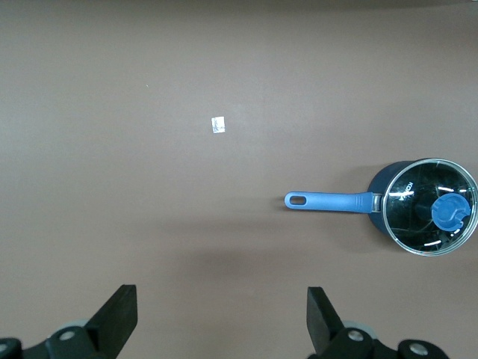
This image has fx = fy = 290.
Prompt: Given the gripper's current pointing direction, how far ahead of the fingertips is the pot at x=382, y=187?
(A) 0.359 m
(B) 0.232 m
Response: (A)

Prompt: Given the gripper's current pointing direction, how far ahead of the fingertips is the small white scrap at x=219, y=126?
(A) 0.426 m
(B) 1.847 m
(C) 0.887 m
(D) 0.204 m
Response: (A)

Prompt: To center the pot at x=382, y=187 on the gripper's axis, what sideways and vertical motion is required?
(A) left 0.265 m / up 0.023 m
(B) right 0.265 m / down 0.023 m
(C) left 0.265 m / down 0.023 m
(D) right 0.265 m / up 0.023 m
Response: (D)

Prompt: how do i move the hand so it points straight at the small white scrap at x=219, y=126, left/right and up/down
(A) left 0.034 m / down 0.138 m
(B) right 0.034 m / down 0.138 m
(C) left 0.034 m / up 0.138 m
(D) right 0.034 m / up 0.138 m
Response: (C)

